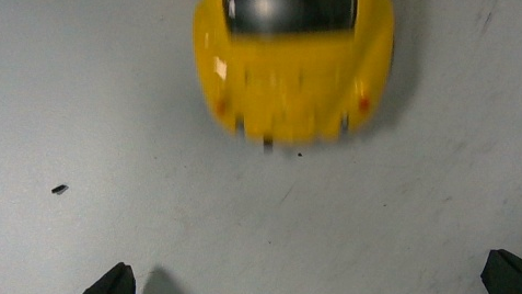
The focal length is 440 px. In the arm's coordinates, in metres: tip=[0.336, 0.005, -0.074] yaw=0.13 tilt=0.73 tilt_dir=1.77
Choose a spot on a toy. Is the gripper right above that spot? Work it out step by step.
Toy: pixel (293, 22)
Spot straight below the gripper: (289, 267)
Error right in the picture ≈ 0.000 m
Error up in the picture ≈ 0.048 m
Picture right, in the arm's axes = (cos(yaw), sin(yaw)) = (cos(0.13), sin(0.13)) = (0.992, 0.130)
Picture up, in the arm's axes = (-sin(yaw), cos(yaw)) = (-0.130, 0.992)
Move = error right * picture right + error up * picture up = 0.000 * (0.992, 0.130) + 0.048 * (-0.130, 0.992) = (-0.006, 0.048) m
Goal = tip + move = (0.336, 0.005) + (-0.006, 0.048) = (0.330, 0.053) m
Length of the move = sqrt((-0.006)^2 + 0.048^2) = 0.048 m
Lined up (within 0.02 m)? 0.048 >= 0.02, so no
